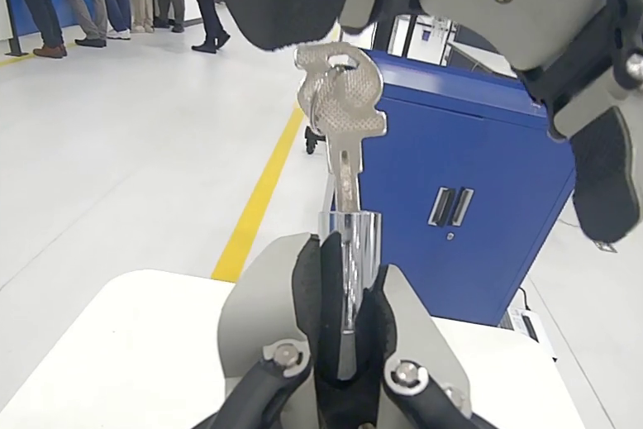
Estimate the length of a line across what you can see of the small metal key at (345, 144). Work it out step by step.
Actual size ≈ 4.8 cm
Endpoints: (335, 42), (352, 212)
Size in the image = √((352 - 335)² + (212 - 42)²) = 171 px
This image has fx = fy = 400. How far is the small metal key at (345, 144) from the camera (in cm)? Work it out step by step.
Distance from the camera = focal length · actual size / size in the image = 400 · 4.8 / 171 = 11.2 cm
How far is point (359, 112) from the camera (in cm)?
11.5
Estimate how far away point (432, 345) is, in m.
0.10
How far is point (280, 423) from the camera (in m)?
0.09
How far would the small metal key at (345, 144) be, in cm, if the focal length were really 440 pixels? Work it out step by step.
Distance from the camera = focal length · actual size / size in the image = 440 · 4.8 / 171 = 12.4 cm
